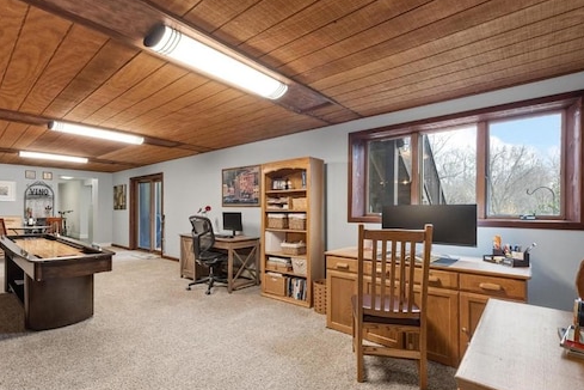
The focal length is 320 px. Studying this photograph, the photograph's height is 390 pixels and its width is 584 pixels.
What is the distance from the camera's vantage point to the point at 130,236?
26.7 feet

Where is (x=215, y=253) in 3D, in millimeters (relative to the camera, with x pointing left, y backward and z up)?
(1244, -4909, -933)

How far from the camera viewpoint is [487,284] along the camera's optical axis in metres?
2.38

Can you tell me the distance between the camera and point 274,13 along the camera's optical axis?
1801 mm

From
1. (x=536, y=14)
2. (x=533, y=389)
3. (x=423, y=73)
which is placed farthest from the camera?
(x=423, y=73)

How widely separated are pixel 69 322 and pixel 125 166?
5.52 metres

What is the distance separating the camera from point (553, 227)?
2.80 meters

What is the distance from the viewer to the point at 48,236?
4.90 metres

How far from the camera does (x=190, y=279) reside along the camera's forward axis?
5.07 m

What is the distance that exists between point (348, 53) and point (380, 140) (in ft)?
5.86

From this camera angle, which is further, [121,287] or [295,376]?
[121,287]

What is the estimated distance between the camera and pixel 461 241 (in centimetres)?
278

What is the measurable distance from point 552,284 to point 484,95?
5.74 ft

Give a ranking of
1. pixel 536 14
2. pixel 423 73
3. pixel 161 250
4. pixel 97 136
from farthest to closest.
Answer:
1. pixel 161 250
2. pixel 97 136
3. pixel 423 73
4. pixel 536 14

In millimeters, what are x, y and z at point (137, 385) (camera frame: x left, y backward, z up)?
(1044, -1984, -1285)

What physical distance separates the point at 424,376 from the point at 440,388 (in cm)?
15

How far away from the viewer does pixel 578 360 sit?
112 cm

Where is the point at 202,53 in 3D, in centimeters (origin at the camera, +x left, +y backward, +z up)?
(59, -203, 91)

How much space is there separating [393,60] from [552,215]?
1.93m

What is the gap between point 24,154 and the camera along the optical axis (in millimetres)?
5607

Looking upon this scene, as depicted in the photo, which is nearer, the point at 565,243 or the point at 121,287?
the point at 565,243

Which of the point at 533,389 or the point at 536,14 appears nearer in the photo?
the point at 533,389

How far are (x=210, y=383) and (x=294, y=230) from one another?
7.57 feet
